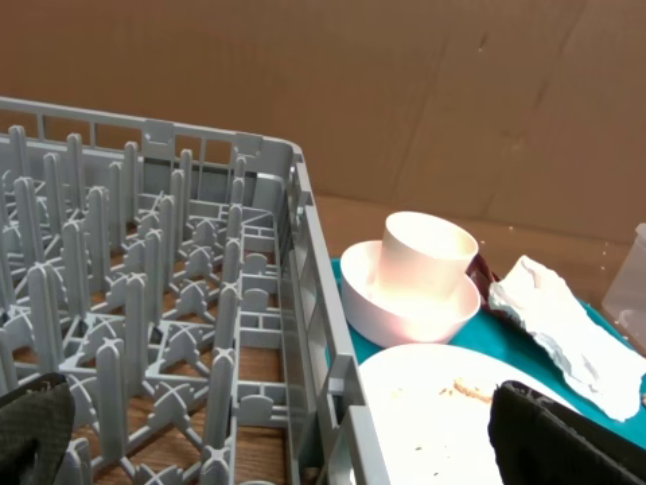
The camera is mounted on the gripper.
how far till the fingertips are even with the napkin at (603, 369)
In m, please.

0.201 m.

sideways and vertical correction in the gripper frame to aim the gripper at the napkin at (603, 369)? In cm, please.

Right by 26.1 cm and down by 17.5 cm.

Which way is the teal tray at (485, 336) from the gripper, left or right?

Right.

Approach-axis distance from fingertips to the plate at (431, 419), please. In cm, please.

14.2 cm.

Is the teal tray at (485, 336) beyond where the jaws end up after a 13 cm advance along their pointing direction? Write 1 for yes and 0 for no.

1

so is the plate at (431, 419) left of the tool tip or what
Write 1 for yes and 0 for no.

0

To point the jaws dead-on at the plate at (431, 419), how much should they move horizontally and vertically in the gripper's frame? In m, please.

Right by 0.101 m and down by 0.165 m.

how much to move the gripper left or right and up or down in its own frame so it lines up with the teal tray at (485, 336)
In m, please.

Right by 0.184 m and down by 0.178 m.

